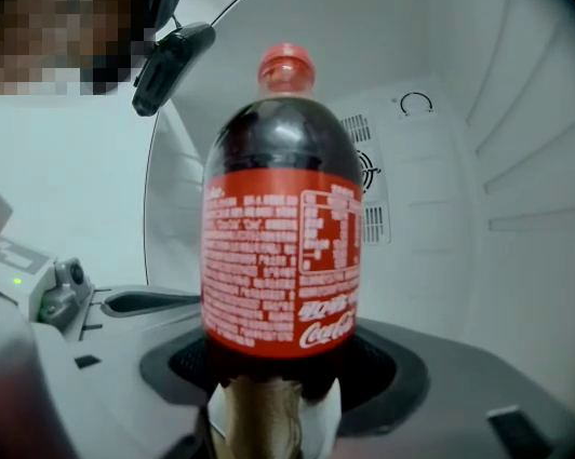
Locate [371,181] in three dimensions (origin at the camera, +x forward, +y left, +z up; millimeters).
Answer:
(297, -163, 93)

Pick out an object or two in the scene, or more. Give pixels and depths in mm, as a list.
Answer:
- bottle (282,243): 49 mm

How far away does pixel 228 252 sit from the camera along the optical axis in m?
0.052

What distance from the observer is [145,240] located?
41.6cm

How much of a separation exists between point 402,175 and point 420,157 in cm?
4.9

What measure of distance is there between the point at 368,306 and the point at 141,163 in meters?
0.766

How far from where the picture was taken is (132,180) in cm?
38.8

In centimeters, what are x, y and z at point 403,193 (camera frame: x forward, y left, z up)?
(26.2, -21.0, 6.5)

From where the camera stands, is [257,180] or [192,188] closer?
[257,180]

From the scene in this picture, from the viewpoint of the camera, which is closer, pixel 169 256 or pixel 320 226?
pixel 320 226

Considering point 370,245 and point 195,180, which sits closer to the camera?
point 370,245

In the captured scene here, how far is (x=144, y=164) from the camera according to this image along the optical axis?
417 millimetres

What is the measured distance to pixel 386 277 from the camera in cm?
28.2

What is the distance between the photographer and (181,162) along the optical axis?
0.527 meters

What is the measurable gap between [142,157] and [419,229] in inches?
30.70

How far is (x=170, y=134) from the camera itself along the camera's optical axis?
48.8 cm

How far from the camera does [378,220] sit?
11.43 inches

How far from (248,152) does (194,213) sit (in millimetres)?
614
